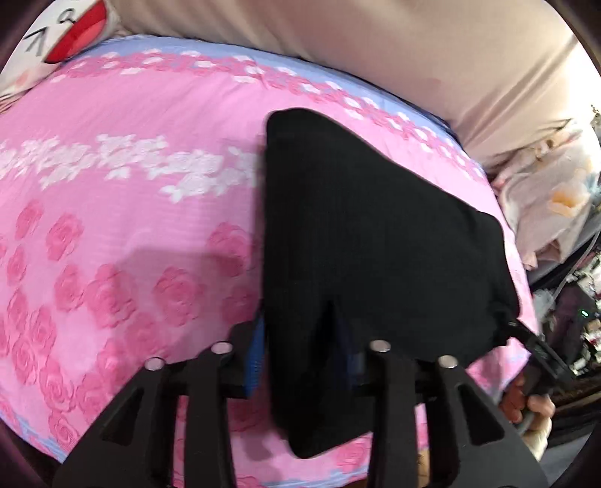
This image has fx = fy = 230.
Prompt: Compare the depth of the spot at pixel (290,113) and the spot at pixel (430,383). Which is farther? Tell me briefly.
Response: The spot at pixel (290,113), I'd say.

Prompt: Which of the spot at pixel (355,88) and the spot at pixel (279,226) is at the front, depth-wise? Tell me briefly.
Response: Going with the spot at pixel (279,226).

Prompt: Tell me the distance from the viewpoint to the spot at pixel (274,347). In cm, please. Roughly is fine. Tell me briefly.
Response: Approximately 11 centimetres.

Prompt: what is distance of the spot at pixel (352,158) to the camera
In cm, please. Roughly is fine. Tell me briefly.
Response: About 17 centimetres from the camera.

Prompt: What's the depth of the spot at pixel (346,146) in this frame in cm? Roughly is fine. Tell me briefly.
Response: That's 17 centimetres.

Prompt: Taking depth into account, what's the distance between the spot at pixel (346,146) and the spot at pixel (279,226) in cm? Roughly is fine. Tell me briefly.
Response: I'd say 9 centimetres.

